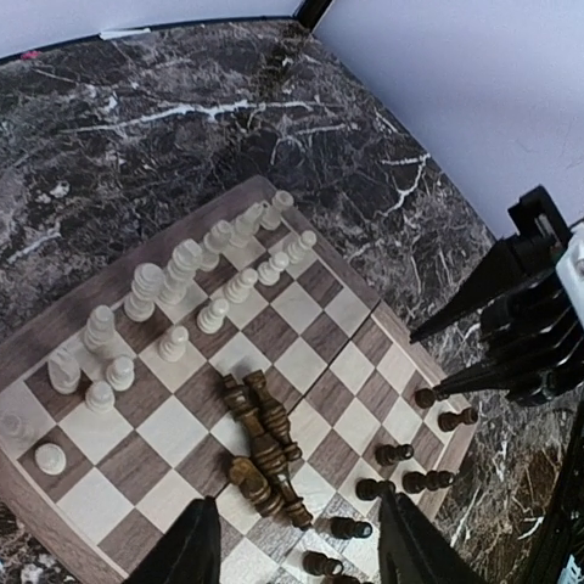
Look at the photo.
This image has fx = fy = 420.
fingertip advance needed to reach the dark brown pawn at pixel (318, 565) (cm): 6.5
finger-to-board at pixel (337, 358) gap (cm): 20.1
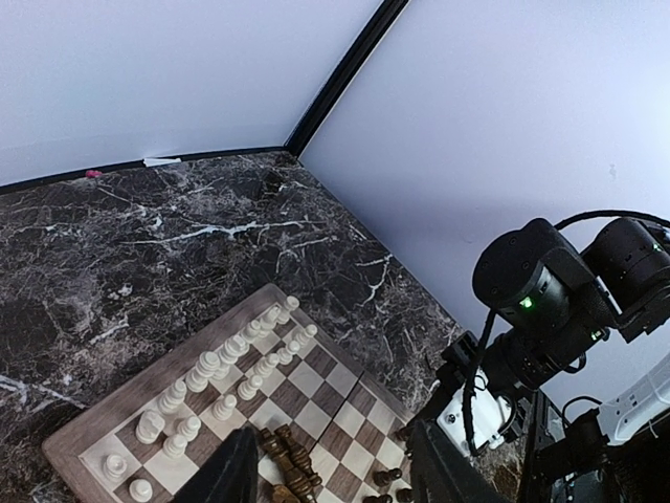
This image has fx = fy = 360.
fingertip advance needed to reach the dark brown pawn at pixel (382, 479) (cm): 11.2
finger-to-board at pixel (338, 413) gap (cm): 25.1
